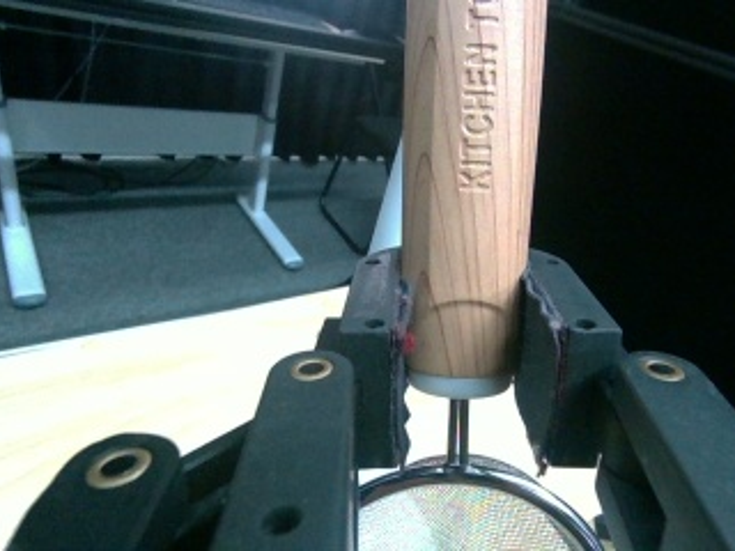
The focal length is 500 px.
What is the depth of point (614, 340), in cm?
7.6
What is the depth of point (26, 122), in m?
1.40
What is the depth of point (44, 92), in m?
1.63
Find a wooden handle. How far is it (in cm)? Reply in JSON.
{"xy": [474, 51], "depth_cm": 8.7}
